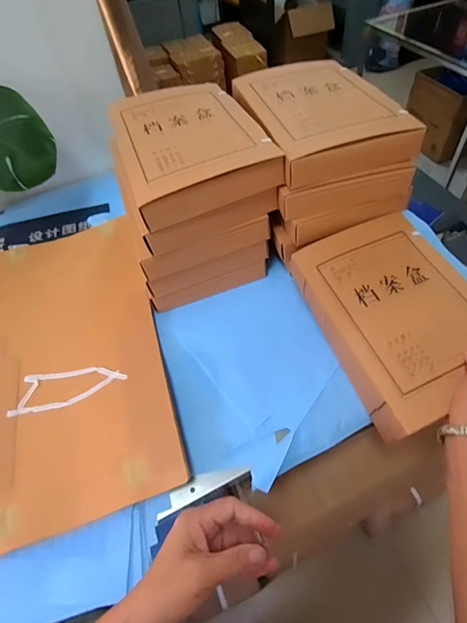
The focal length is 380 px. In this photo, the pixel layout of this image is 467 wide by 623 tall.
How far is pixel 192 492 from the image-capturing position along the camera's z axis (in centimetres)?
57.1

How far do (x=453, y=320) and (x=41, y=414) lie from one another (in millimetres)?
642

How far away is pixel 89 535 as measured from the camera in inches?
21.36

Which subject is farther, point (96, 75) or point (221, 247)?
point (96, 75)

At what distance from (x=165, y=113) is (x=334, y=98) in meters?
0.290

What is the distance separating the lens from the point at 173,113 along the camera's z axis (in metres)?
0.612

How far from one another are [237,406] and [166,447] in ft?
0.415

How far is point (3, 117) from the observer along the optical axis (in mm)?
717

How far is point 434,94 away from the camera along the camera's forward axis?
218.1cm

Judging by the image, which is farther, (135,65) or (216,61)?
(216,61)

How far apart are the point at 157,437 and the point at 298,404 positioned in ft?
0.721

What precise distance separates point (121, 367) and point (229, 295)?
9.22 inches

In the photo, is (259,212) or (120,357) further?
(120,357)

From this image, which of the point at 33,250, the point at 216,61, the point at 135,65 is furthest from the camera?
the point at 216,61

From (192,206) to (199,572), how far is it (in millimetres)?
418

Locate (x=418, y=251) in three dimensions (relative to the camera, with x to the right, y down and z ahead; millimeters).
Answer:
(307, -101, 610)

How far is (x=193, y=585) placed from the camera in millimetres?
360

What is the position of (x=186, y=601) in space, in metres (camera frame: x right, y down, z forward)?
(-0.040, 0.247, 0.358)

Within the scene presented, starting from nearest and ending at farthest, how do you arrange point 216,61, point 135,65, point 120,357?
1. point 120,357
2. point 135,65
3. point 216,61

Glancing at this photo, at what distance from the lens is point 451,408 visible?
0.495 meters

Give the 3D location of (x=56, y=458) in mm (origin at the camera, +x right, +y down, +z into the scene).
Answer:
(-255, 209, 579)

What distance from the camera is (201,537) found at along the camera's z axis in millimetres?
388

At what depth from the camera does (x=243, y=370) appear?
66.2 cm
